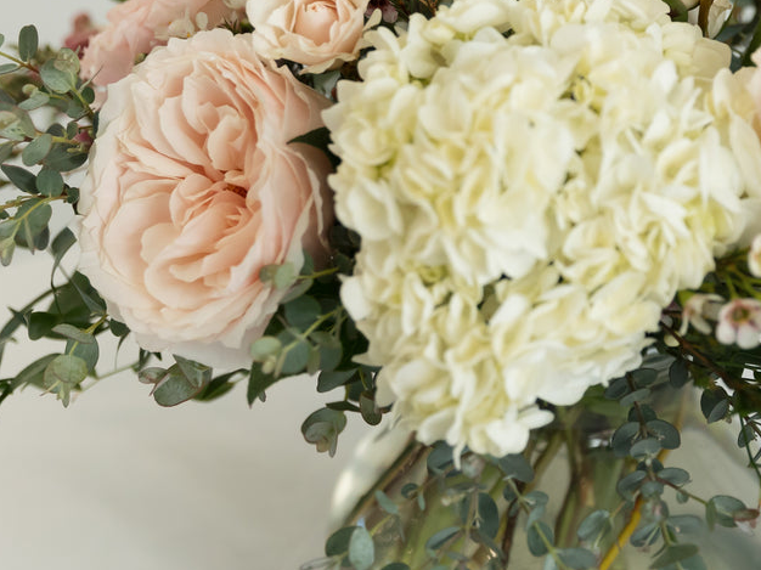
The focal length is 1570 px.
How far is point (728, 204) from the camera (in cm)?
50.8
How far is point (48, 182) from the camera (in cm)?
58.9
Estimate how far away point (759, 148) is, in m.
0.519
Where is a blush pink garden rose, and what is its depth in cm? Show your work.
Location: (203, 197)
Opposite edges: (175, 353), (227, 32)
Span in the image = sqrt((227 - 175)^2 + (353 - 32)^2) = 325 px
Real span ≈ 11.5 cm
Distance from the camera = focal length * real span / span in the image = 1570 * 11.5 / 325 = 55.6 cm
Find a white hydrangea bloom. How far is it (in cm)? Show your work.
Location: (536, 197)
Opposite edges: (389, 394), (670, 18)
Span in the image = sqrt((670 - 389)^2 + (394 - 18)^2) = 469 px
Real span ≈ 15.2 cm
Distance from the camera = focal length * real span / span in the image = 1570 * 15.2 / 469 = 50.9 cm
